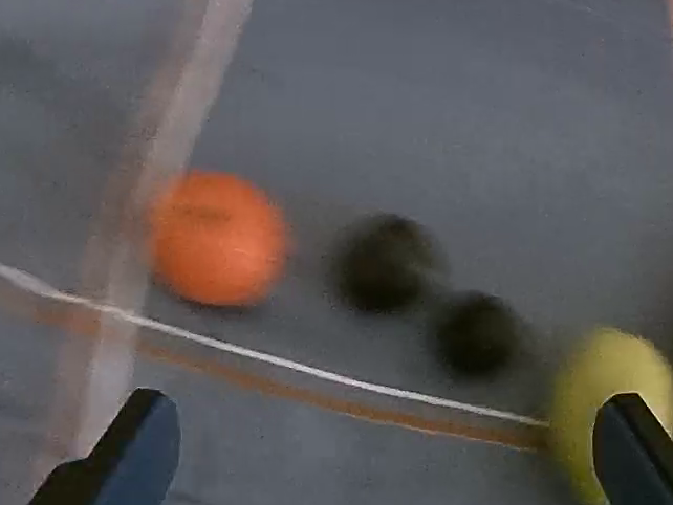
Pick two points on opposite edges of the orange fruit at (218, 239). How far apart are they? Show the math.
Actual span ≈ 3.6 cm
Edge pixels: (213, 307), (224, 173)
Span in pixels = sqrt((224 - 213)^2 + (307 - 173)^2) = 134 px
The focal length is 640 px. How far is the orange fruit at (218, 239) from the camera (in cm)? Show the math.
Distance = focal length * actual span / span in pixels = 640 * 3.6 / 134 = 17.2 cm
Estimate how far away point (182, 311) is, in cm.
17.6
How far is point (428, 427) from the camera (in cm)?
18.1
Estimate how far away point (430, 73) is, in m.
0.224
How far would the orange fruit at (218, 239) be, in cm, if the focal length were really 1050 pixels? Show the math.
Distance = focal length * actual span / span in pixels = 1050 * 3.6 / 134 = 28.2 cm
